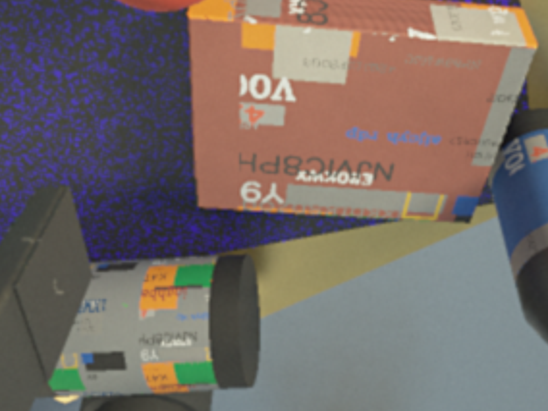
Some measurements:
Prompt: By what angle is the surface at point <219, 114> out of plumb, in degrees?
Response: 90

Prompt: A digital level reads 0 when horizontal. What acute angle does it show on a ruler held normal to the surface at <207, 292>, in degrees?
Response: 9

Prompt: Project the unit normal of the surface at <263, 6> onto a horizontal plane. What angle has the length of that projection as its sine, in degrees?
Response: 90

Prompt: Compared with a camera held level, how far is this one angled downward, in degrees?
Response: 42

